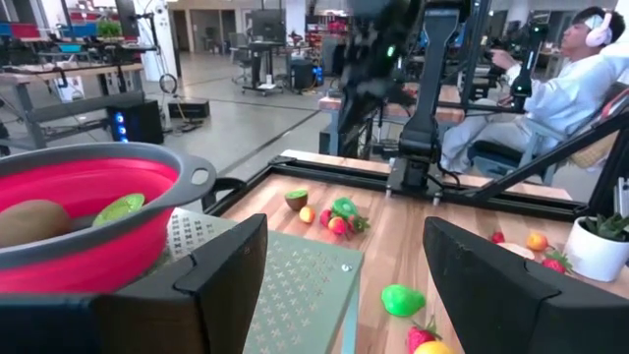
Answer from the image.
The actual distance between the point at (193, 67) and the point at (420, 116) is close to 233.4 in.
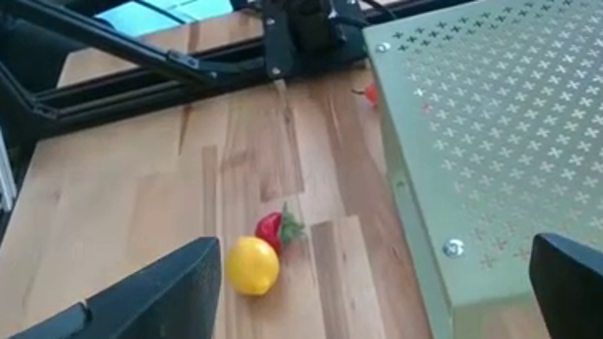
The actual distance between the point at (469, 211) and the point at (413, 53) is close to 5.3 in.
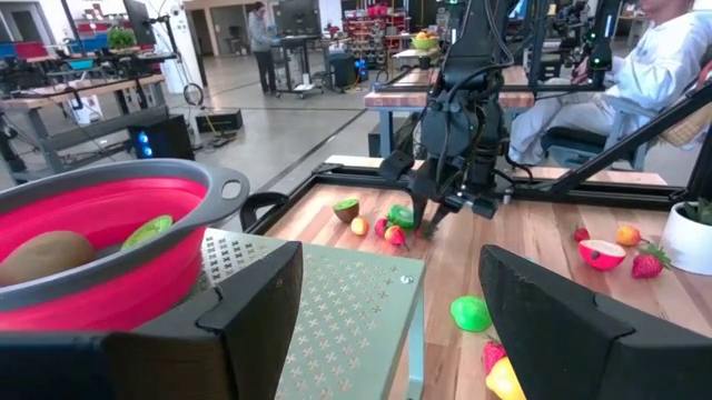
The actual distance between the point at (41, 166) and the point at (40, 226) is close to 151.9 in.
